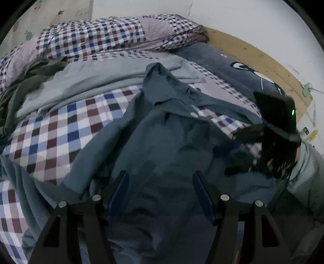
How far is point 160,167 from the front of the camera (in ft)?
0.55

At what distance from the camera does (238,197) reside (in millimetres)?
166

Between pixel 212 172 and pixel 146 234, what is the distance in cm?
13.9

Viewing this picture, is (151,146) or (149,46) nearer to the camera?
(151,146)

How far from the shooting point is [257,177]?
0.671 feet

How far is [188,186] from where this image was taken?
15.2cm

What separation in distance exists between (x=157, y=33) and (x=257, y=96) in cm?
78.3

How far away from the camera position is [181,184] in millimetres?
152

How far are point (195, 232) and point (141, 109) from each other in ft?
0.75

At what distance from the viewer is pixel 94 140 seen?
5.60 inches

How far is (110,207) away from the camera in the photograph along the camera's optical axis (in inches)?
2.53

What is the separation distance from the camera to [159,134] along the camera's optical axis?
0.21 m

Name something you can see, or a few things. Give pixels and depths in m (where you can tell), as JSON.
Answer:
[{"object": "checked quilt", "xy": [91, 37]}, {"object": "wooden board", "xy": [263, 61]}, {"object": "blue-green garment", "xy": [162, 142], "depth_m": 0.200}, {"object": "grey cloth", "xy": [91, 79], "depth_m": 0.261}, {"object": "dark blue pillow", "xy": [233, 69], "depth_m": 0.584}]

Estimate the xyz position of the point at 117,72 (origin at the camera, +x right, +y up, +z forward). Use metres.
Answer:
(-0.126, 0.200, 0.320)

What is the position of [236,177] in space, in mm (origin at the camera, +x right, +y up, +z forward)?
(146, -72, 196)

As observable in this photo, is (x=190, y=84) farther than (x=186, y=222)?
Yes

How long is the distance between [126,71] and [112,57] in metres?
0.21

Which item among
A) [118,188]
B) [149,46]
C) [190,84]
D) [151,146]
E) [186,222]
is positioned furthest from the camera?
[149,46]
